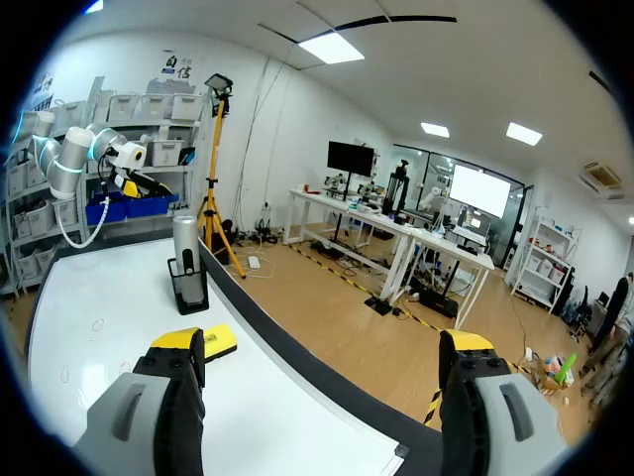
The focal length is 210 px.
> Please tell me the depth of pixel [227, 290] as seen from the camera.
47 centimetres
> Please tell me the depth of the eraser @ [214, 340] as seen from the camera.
29 centimetres
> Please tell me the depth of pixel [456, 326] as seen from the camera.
156 centimetres
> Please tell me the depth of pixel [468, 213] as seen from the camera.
170 centimetres
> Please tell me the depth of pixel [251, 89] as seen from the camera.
209 centimetres
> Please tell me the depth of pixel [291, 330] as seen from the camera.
138 centimetres
